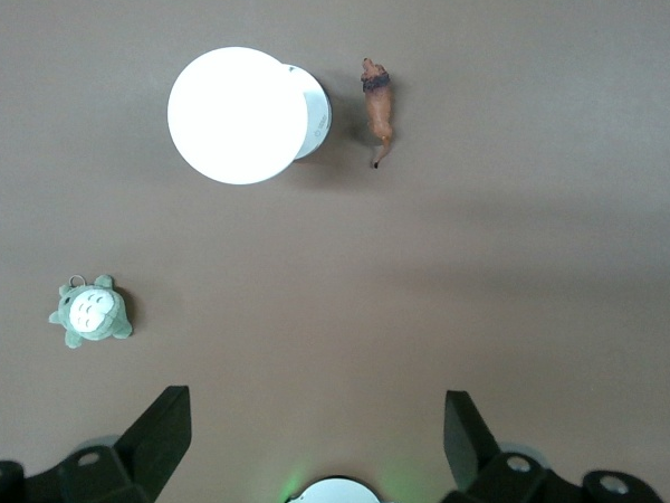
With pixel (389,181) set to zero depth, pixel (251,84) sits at -227 mm.
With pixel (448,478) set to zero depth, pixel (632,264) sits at -109 mm.
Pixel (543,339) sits 627 mm from the camera.
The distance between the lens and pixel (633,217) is 574 mm.
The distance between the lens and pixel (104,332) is 619 mm.
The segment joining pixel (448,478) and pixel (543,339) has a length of 281 mm.
